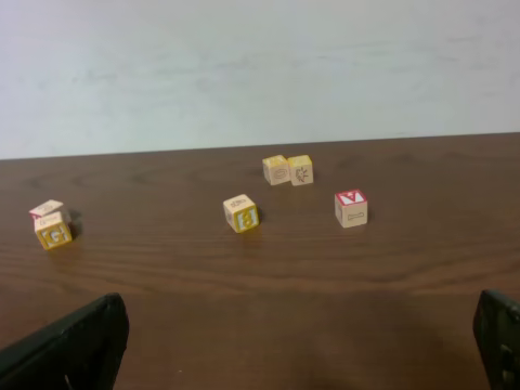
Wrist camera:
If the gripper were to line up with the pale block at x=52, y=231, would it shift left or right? left
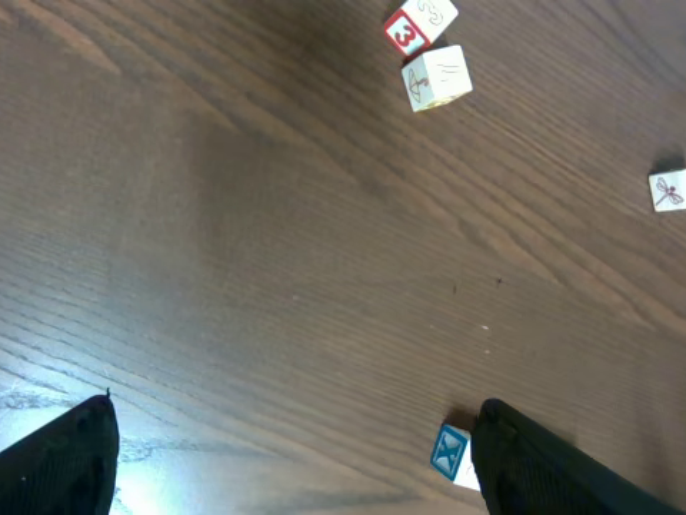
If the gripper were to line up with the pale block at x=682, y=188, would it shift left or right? right
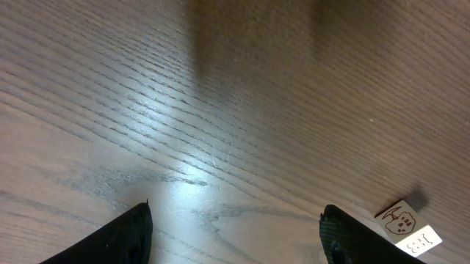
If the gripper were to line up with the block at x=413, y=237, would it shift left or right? right
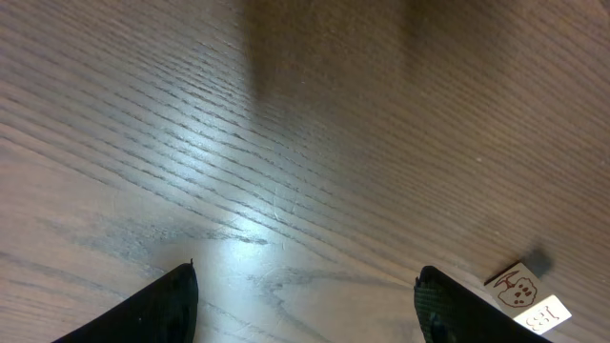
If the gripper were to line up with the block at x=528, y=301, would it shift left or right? right
